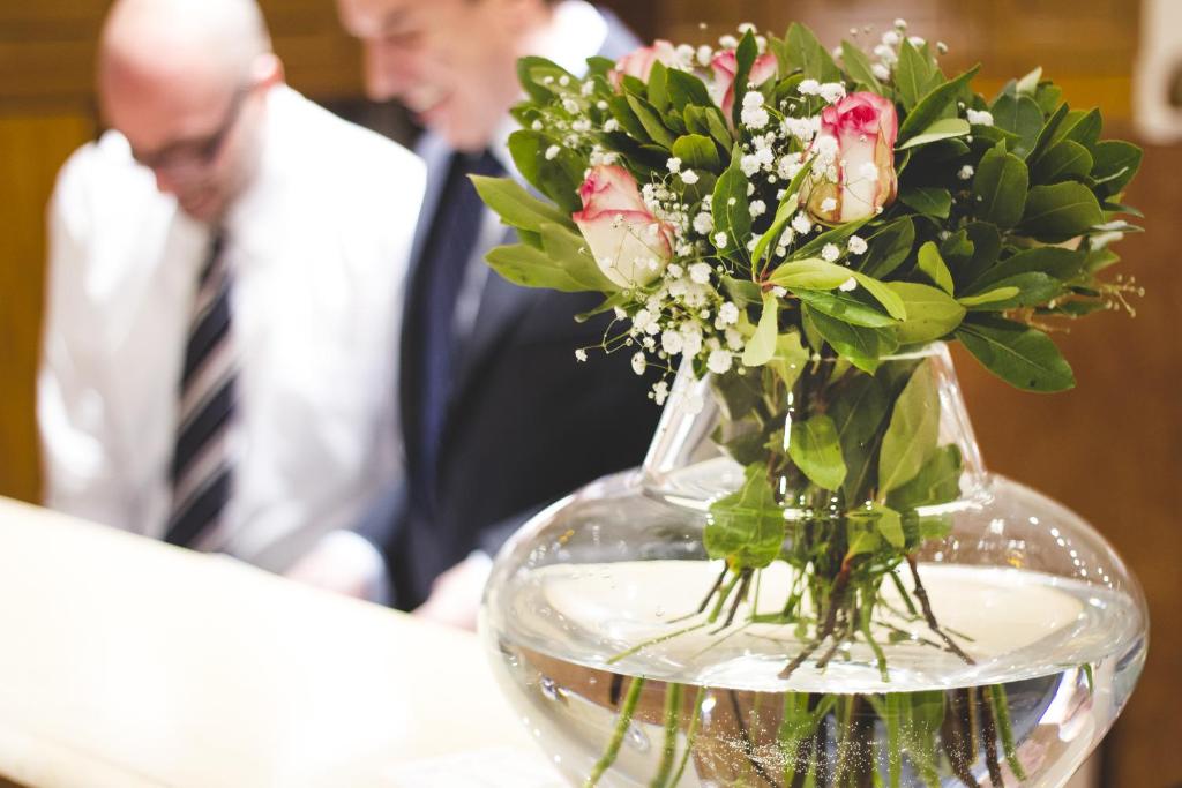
Input: Depth check: is the white dress shirt at (279, 332) in front of the dark suit jacket from the camera's point of view? (yes/no)
Output: No.
Input: From this vantage point, how far off is the eyeglasses (m)? Leave out the unit.
Output: 2.33
Input: I'd like to know which is nearer the camera: the spot at (925, 304) or the dark necktie at (441, 314).
Output: spot at (925, 304)
